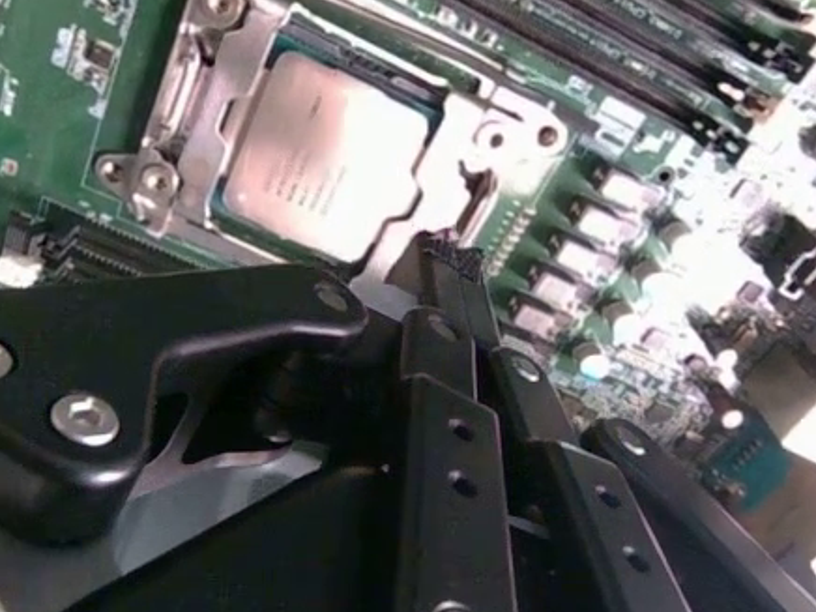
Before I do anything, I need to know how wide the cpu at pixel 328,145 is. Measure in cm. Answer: 4.4 centimeters.
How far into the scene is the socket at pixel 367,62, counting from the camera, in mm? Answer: 171 millimeters.
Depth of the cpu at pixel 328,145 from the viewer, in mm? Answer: 175 millimeters.
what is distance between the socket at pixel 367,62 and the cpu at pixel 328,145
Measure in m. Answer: 0.021 meters.
